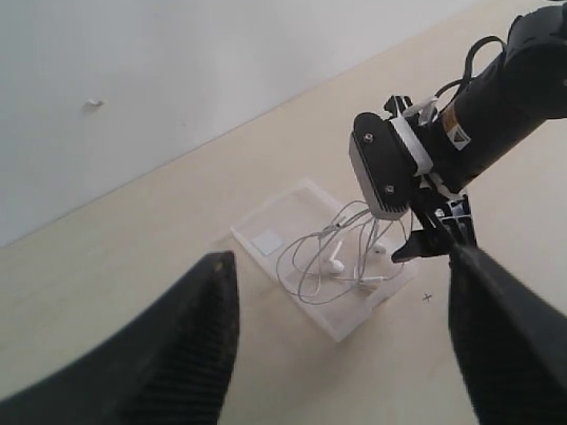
fingertip aim correction toward the case @ (346, 320): Right 0.9cm / down 25.0cm
the case @ (346, 320) along-axis offset from fingertips: 30.0cm
